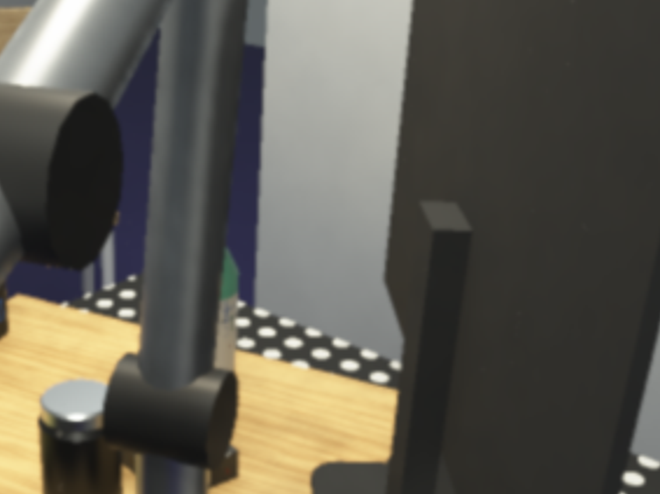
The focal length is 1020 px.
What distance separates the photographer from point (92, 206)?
1.252 ft

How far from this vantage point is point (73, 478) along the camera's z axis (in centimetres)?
77.0

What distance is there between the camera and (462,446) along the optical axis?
69.1 centimetres

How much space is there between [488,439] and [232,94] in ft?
0.847

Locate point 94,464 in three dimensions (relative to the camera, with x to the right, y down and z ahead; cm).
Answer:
(-18.2, 17.0, 77.1)

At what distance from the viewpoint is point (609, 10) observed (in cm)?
47.1

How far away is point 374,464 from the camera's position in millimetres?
903

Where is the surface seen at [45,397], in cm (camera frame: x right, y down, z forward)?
(-22.2, 11.8, 77.6)

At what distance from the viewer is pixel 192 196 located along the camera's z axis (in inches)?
24.18

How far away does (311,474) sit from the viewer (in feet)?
2.900

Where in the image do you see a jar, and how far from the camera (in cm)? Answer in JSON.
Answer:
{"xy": [78, 457], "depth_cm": 76.4}

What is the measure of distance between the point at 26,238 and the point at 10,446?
1.980 ft

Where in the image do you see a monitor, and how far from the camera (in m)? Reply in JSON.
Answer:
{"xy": [521, 287], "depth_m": 0.579}

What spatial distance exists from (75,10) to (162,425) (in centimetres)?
30.0

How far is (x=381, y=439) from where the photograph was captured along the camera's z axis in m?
0.962
